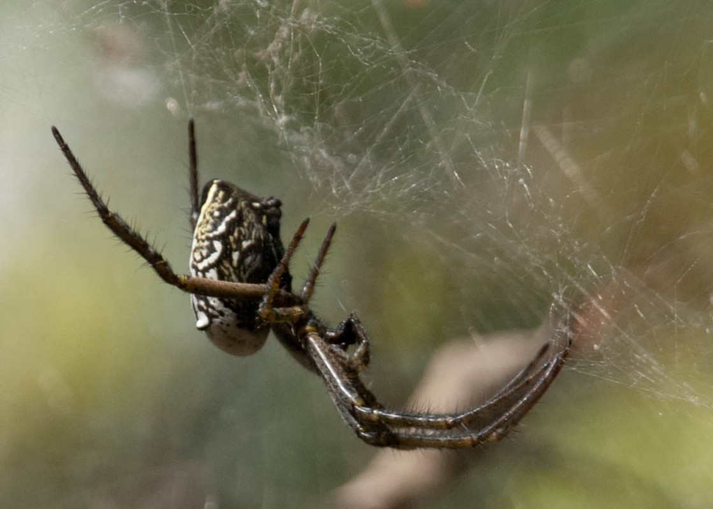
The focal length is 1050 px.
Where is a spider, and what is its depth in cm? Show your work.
Pixel: (269, 301)
Edges: (52, 130), (501, 436)
Apparent span = √((501 − 52)² + (436 − 130)²) = 543 px
Actual span ≈ 4.2 cm
Depth = focal length × actual span / apparent span = 1050 × 4.2 / 543 = 8.1 cm
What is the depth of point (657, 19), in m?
0.082
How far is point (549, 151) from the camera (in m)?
0.089
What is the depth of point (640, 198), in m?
0.081
